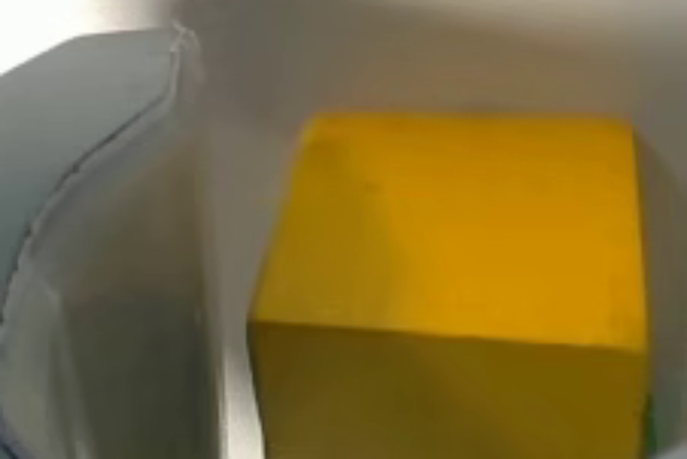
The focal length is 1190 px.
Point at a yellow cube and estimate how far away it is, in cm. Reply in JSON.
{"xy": [448, 323], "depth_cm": 11.8}
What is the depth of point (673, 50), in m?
0.138
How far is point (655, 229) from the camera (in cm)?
15.2
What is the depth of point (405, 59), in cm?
14.8
